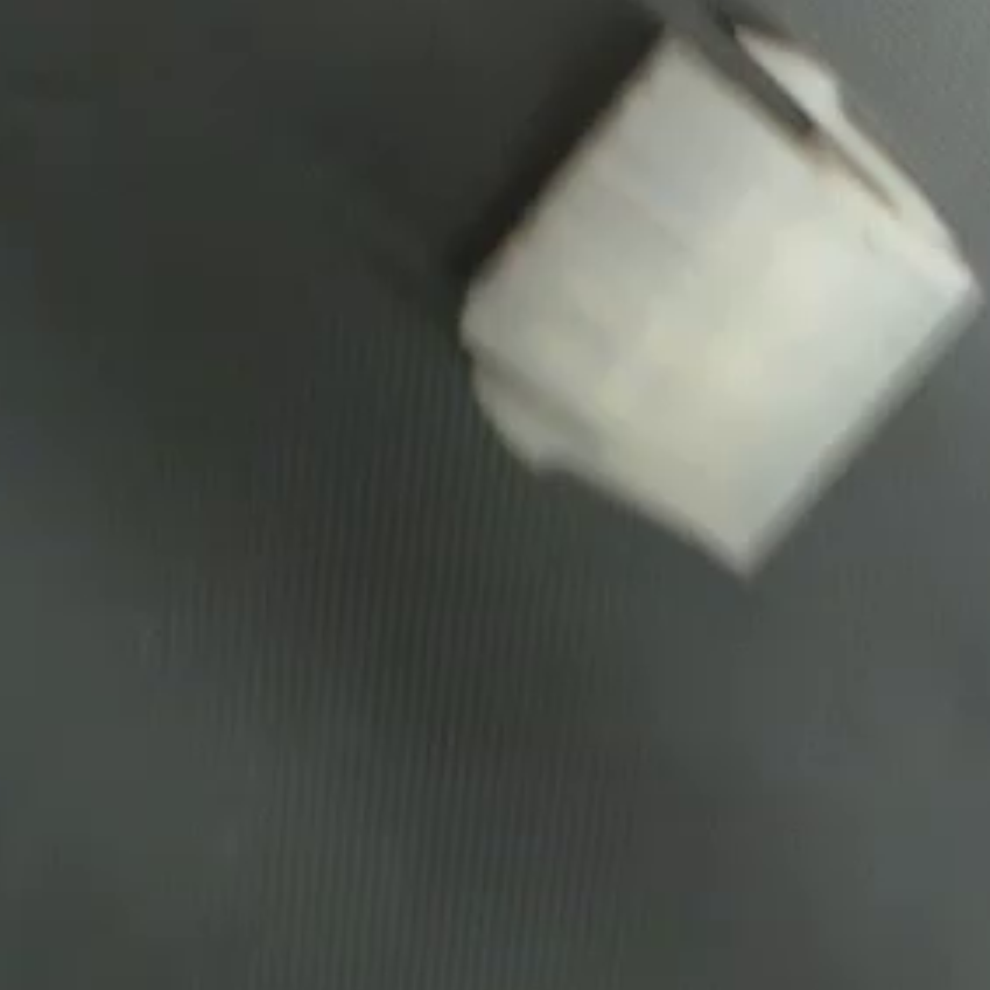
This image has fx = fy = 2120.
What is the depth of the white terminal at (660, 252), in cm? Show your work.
True size ~ 2.9 cm
Opposite edges: (539, 148), (870, 433)
Size in pixels = sqrt((870 - 539)**2 + (433 - 148)**2) = 437 px
Distance from the camera = focal length * true size / size in pixels = 2120 * 2.9 / 437 = 14.1 cm
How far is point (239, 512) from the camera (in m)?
0.15
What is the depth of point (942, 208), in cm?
14.4
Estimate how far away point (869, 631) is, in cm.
15.4
